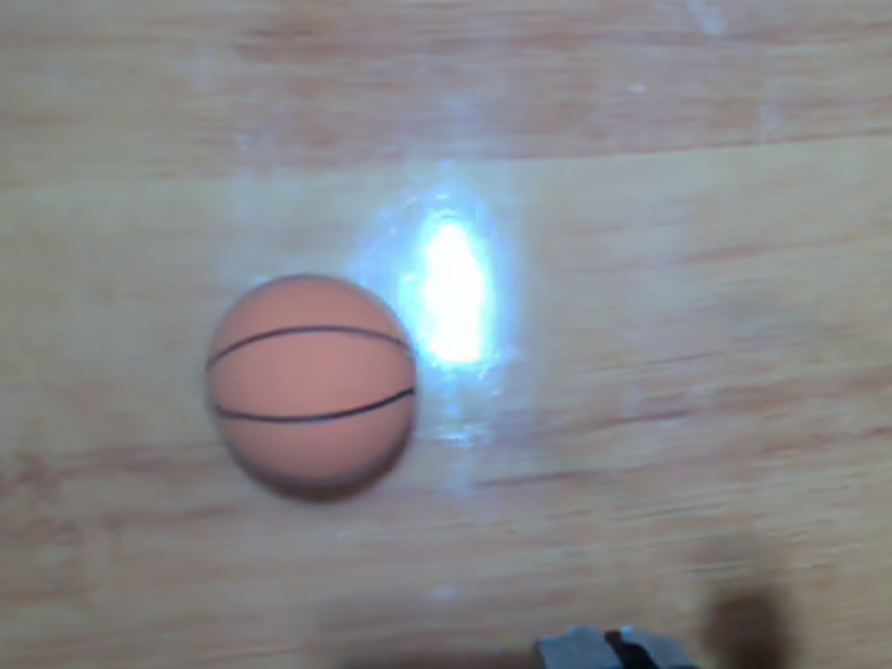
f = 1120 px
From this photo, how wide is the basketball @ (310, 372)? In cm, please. Roughly 5.6 cm
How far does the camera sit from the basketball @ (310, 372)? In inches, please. Roughly 11.4 in
